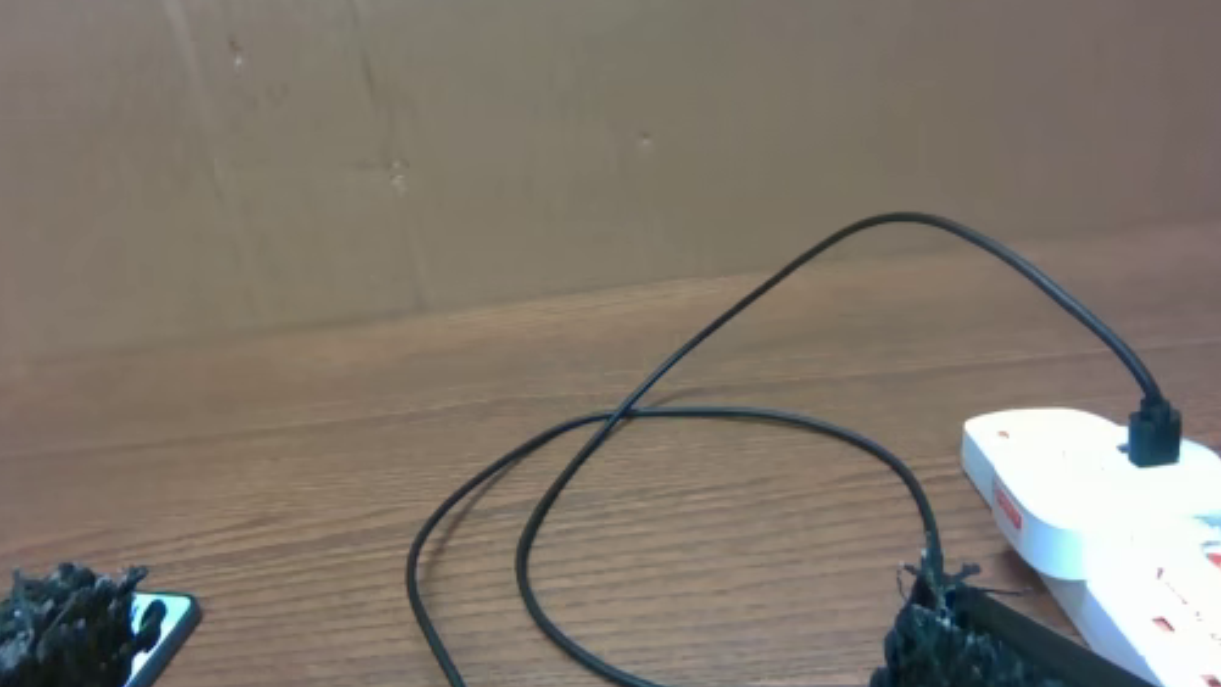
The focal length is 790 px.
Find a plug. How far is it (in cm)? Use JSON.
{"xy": [1156, 420], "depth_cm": 26.8}
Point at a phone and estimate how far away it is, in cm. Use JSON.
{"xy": [171, 607], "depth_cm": 37.6}
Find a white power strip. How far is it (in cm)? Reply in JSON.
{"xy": [1185, 607], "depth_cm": 25.9}
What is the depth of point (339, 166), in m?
0.626
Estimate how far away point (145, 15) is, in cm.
59.1
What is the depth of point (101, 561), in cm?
43.5
